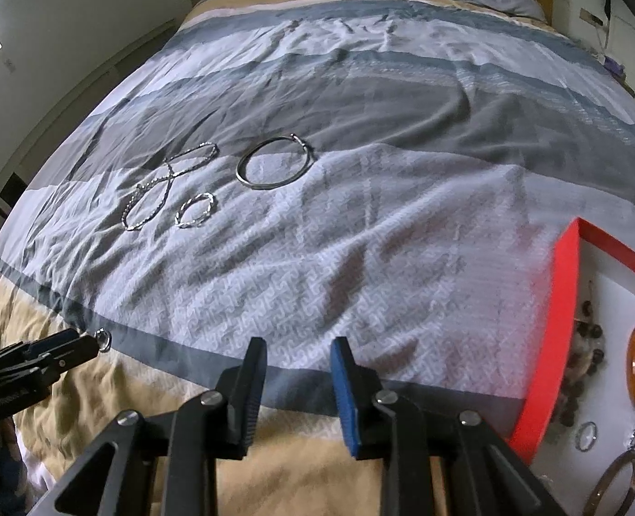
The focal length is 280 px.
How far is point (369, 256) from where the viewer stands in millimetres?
173

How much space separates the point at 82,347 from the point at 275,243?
0.169 metres

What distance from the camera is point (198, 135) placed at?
29.2cm

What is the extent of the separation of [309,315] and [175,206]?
166 mm

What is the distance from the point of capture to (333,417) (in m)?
0.129

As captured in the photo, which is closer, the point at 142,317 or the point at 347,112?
the point at 142,317

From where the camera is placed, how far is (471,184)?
19.0 centimetres

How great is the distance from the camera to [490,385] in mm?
124

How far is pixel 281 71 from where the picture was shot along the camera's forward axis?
1.116 feet

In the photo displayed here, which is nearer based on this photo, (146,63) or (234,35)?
(234,35)

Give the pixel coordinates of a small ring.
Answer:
(586,437)

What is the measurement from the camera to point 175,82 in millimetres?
434

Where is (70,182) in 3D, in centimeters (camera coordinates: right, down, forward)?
(-42.0, -13.8, 33.1)

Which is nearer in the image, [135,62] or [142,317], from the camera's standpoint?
[142,317]

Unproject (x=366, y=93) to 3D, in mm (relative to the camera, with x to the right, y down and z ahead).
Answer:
(57, -184, 273)

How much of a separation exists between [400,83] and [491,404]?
13.00 inches

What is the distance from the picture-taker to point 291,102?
284 mm

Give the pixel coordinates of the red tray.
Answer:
(550, 329)

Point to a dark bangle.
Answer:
[613,489]

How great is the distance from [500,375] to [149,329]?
0.780 ft
